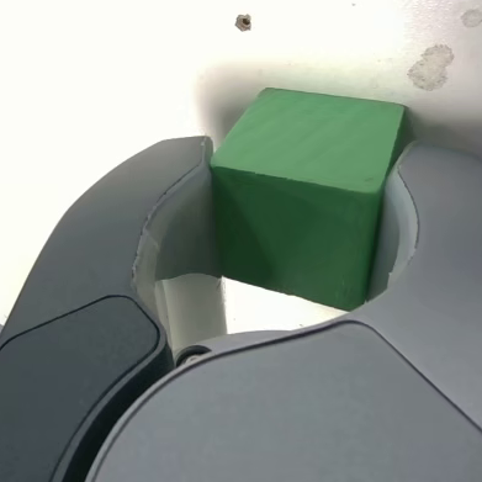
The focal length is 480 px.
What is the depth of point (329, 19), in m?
0.121
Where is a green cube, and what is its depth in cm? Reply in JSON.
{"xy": [302, 167], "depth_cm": 10.5}
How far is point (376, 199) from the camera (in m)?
0.097
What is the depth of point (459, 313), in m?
0.065
